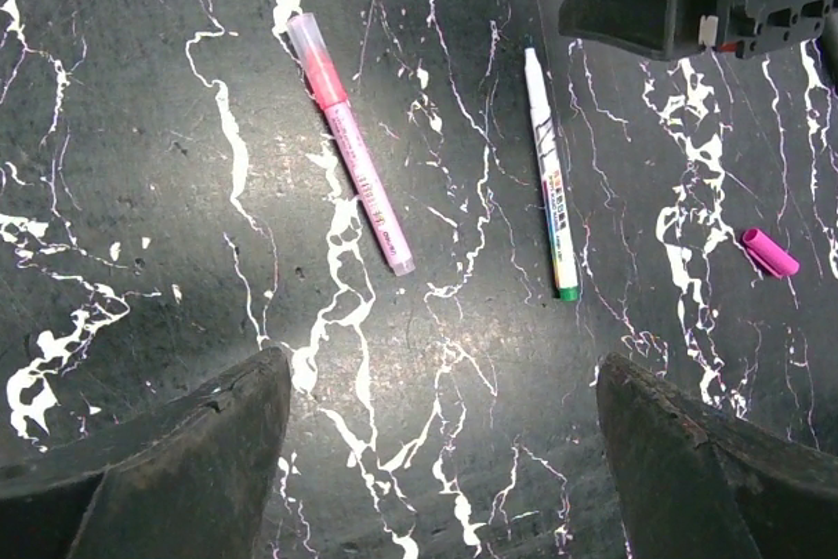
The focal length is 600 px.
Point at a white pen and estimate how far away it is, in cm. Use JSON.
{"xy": [536, 84], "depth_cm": 29.7}
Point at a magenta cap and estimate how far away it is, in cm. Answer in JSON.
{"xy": [772, 257], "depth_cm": 36.5}
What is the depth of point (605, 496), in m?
0.340
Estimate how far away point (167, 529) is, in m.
0.084
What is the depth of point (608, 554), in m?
0.343
